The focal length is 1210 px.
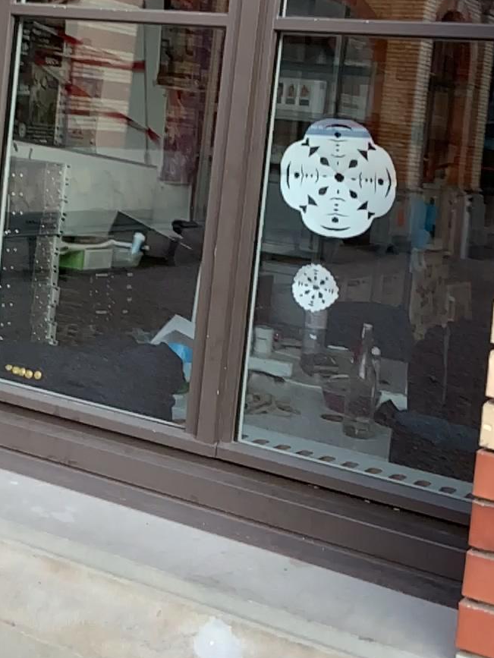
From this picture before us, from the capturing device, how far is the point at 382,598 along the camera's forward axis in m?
1.92

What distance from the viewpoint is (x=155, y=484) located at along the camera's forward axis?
7.29ft

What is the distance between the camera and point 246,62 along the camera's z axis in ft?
6.95

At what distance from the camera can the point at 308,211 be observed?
217 cm

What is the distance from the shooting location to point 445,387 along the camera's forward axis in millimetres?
3296

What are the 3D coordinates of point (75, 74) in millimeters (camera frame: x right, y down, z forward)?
(-634, -942, 4396)

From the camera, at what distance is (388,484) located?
2.12m

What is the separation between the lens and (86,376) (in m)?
2.41

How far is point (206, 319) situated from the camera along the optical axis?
218 centimetres

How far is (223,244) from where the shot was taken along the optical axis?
84.3 inches
